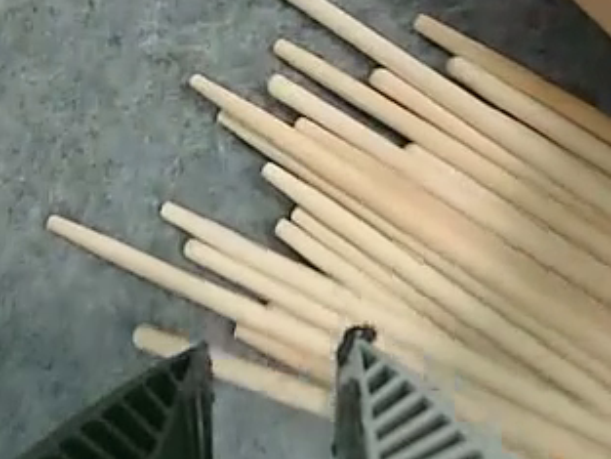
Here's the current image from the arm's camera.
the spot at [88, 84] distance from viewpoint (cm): 25
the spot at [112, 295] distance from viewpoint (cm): 23
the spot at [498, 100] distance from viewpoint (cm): 22
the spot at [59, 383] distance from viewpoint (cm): 22
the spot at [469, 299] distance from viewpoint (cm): 20
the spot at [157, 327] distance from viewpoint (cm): 22
